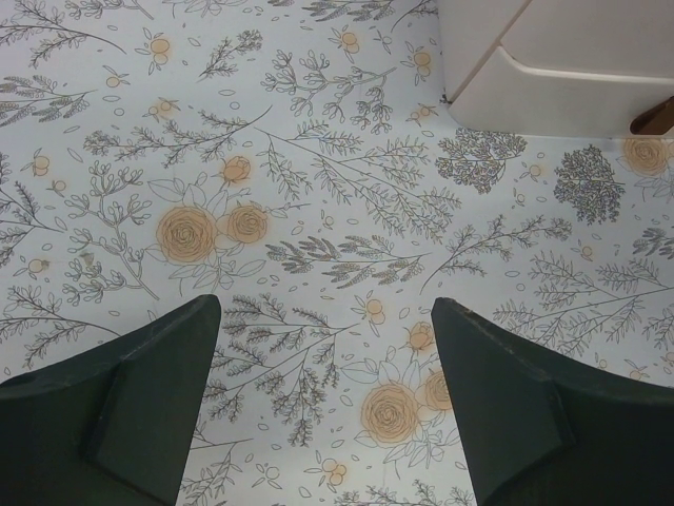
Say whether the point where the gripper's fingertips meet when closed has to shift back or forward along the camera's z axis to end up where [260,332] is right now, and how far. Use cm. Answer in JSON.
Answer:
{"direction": "forward", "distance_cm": 12.5}

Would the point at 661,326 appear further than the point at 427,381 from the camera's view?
Yes

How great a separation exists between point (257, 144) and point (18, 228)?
0.166 metres

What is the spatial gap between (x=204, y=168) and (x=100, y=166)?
6.9cm

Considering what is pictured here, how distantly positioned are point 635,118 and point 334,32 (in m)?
0.226

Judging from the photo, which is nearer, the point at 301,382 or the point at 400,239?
the point at 301,382

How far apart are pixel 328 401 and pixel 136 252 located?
161 millimetres

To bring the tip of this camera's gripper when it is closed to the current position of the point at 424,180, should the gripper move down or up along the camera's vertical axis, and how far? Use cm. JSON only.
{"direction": "up", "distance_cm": 7.4}

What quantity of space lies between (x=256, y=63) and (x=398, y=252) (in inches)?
6.77

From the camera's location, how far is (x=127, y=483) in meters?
0.086

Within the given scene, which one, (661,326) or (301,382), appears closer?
(301,382)

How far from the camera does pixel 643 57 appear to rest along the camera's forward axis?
0.228 metres

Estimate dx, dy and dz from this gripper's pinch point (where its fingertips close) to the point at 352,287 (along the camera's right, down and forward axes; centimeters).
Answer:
(1.8, 0.3, 13.6)

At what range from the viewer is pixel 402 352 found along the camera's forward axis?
0.283m

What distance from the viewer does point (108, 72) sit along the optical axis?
0.288 metres

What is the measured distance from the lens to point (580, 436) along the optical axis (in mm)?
64

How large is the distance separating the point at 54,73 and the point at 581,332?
418 mm

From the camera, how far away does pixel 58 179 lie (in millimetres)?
274

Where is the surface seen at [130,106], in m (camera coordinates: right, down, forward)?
(-0.139, -0.105, 0.286)

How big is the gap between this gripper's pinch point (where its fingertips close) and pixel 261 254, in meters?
0.141

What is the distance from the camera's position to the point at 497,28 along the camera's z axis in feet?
0.776

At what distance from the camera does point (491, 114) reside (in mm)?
289

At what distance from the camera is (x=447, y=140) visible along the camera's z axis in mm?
309

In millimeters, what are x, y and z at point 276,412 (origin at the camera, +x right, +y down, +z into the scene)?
(-34, 101, 268)

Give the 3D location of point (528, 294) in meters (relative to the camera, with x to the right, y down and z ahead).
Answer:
(0.145, 0.027, 0.299)
